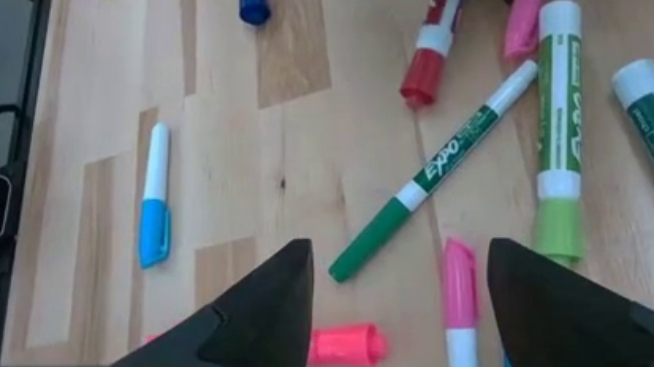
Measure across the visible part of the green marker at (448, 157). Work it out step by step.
Actual size: about 13.3 cm
Edges: (333, 278), (535, 68)
Size in the image = sqrt((535 - 333)^2 + (278 - 68)^2) = 291 px
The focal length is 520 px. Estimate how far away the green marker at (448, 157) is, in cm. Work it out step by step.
Distance = focal length * actual size / size in the image = 520 * 13.3 / 291 = 23.8 cm
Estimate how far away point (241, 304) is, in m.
0.07
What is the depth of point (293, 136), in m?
0.28
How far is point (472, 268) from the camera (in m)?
0.22
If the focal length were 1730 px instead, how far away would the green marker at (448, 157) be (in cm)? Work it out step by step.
Distance = focal length * actual size / size in the image = 1730 * 13.3 / 291 = 79.1 cm
